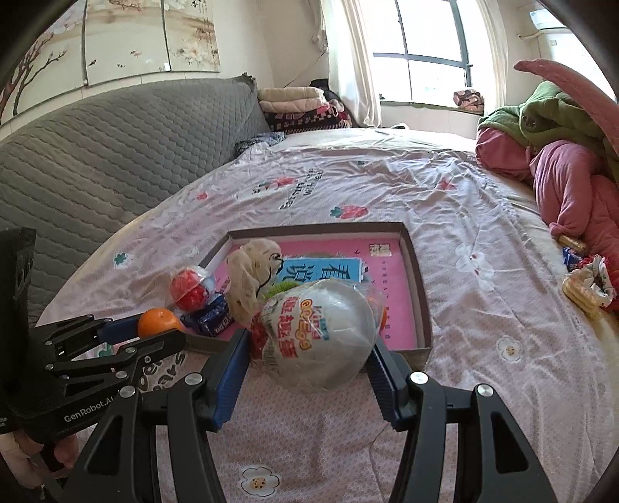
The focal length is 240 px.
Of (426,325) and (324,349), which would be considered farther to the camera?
(426,325)

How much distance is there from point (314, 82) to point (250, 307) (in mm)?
2786

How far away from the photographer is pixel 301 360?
8.3cm

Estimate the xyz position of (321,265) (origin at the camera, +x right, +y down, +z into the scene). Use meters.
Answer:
(0.020, -0.008, 0.334)

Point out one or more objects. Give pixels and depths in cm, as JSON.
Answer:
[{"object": "wrapped toy egg", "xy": [320, 332], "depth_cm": 8.2}]

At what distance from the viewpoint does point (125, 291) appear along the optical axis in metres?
0.360

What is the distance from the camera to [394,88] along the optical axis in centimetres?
230.1

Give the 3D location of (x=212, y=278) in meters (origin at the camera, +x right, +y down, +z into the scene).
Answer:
(-0.112, 0.009, 0.264)

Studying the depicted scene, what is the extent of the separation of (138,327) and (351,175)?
0.610 metres

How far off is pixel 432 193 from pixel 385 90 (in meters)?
2.969

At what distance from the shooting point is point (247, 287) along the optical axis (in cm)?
21.8

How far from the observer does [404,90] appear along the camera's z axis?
2.289 m

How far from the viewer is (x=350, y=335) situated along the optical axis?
0.266 ft

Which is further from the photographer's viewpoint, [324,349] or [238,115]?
[238,115]

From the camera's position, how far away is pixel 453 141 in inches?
39.40

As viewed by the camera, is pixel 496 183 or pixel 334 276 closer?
pixel 334 276

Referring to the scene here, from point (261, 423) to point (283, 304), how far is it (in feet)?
0.471

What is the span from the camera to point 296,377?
3.34 inches
